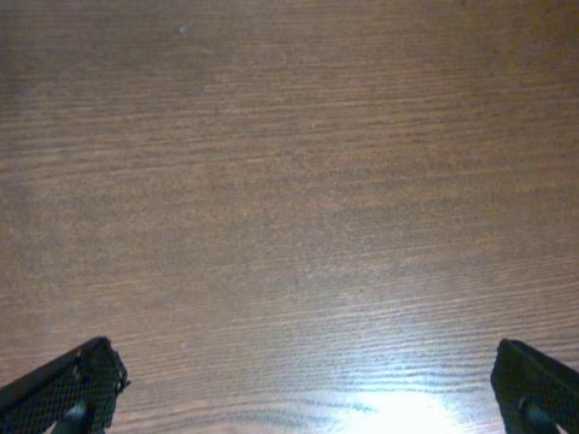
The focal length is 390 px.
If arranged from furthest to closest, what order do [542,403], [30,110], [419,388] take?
1. [419,388]
2. [30,110]
3. [542,403]

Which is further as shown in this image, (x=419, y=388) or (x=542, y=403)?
(x=419, y=388)

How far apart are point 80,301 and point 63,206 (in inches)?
2.23

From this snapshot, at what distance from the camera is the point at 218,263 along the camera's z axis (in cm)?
24.2

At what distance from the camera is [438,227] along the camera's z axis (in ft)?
0.85

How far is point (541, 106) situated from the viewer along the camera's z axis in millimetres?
269

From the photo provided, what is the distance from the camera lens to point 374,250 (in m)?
0.25

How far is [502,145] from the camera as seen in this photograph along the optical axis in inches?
10.43

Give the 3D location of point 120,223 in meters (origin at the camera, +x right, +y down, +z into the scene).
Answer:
(-0.100, 0.004, 0.235)

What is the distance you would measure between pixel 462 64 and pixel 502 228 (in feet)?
0.38

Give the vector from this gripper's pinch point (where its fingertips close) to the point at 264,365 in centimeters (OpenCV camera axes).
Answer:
(-1.8, 5.9, 15.0)

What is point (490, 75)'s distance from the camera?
0.26 m

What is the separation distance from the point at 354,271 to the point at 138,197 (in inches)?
5.56

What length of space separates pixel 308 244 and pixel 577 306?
20.1 centimetres

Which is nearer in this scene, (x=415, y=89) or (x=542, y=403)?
(x=542, y=403)

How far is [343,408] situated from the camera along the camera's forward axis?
251 mm

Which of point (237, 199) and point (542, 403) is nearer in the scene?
point (542, 403)

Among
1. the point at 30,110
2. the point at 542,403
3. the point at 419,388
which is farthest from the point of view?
the point at 419,388

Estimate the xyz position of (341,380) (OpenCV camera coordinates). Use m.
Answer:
(0.034, 0.105, 0.251)

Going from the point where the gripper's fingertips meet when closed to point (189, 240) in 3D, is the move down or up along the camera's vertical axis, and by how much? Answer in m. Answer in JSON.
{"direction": "up", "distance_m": 0.020}

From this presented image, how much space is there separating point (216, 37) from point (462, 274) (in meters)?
0.22

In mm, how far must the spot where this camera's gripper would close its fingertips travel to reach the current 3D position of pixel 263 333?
156

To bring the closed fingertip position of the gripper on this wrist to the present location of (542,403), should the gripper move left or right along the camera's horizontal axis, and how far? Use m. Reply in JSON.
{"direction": "right", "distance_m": 0.046}

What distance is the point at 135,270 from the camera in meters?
0.24

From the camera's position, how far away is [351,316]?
0.826ft

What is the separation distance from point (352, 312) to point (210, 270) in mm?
94

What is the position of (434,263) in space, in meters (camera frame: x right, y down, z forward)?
(0.098, 0.031, 0.259)
